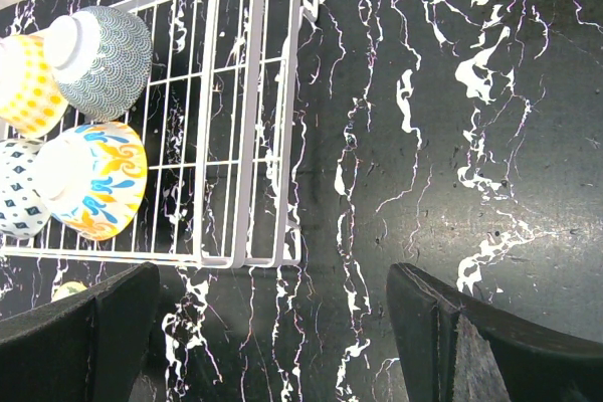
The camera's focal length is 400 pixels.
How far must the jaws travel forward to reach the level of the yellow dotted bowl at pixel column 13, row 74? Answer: 11.8 in.
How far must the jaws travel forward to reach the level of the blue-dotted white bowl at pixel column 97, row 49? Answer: 10.6 in.
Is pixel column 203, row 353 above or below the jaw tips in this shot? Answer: Below.
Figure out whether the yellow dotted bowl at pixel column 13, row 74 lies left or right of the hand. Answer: Left.
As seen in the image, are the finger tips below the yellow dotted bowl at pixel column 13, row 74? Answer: Yes.
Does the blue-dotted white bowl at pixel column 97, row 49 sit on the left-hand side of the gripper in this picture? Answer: Yes.
